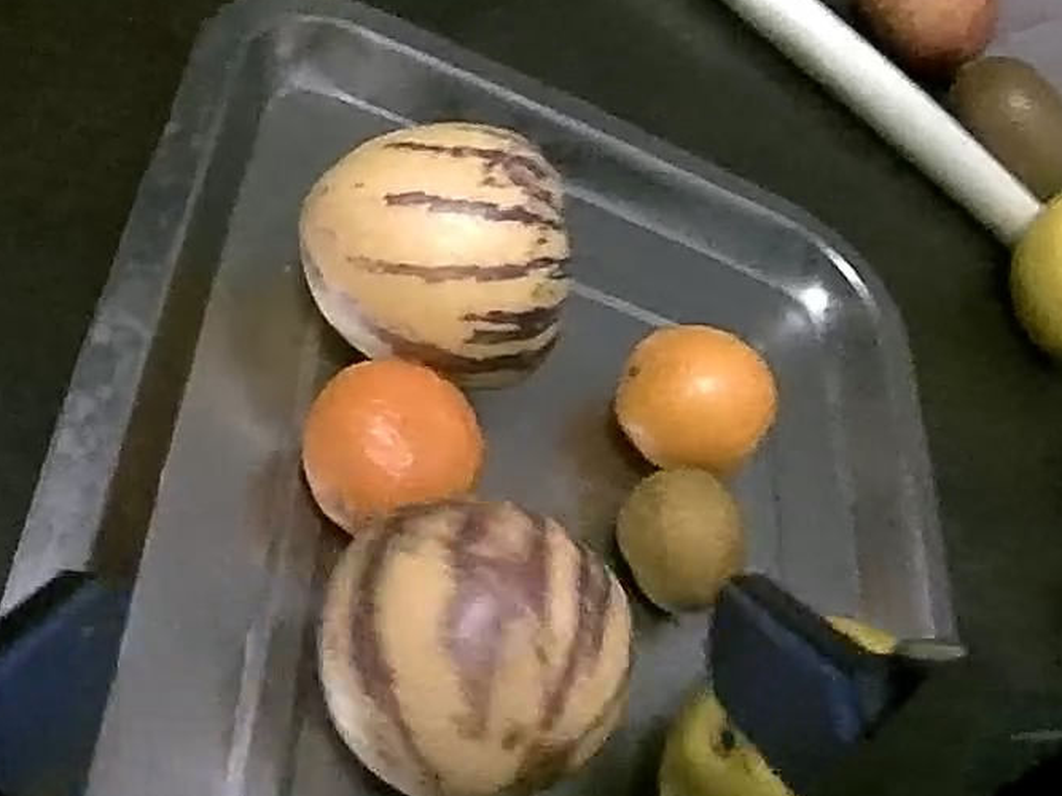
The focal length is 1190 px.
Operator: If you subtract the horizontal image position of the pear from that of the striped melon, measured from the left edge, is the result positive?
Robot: no
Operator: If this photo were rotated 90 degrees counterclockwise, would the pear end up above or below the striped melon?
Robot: above
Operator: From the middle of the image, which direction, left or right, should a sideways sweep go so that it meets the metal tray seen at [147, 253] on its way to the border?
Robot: left
